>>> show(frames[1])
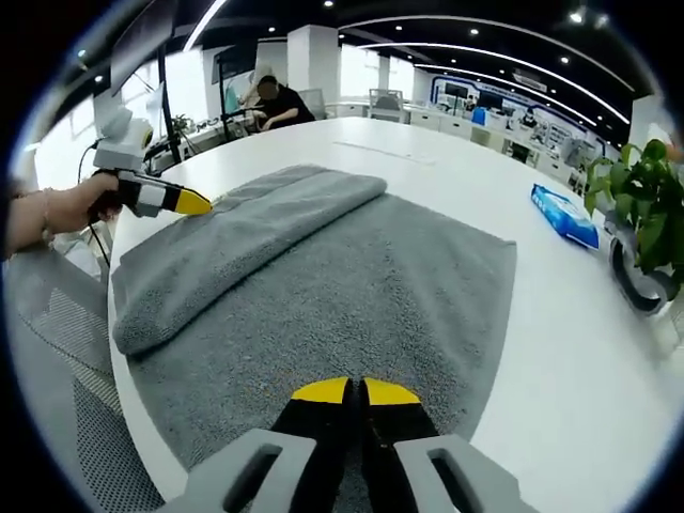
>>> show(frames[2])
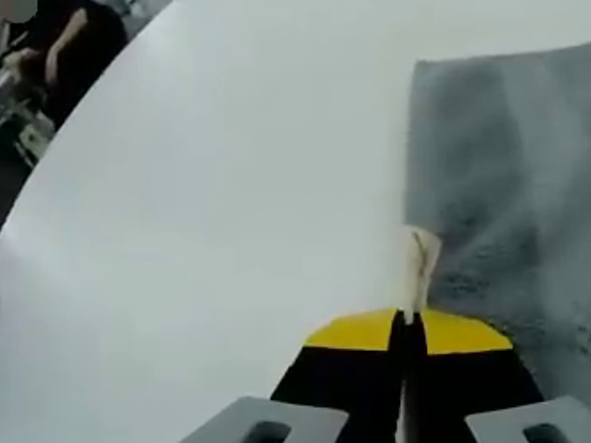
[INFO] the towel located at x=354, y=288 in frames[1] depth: 16cm
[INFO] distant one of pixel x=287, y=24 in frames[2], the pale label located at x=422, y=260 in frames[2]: pixel x=287, y=24 in frames[2]
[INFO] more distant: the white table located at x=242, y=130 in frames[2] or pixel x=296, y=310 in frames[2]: the white table located at x=242, y=130 in frames[2]
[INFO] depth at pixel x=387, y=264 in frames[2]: 17cm
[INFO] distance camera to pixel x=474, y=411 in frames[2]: 6cm
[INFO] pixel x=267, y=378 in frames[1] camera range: 11cm
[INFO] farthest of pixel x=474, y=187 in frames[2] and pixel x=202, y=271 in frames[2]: pixel x=202, y=271 in frames[2]
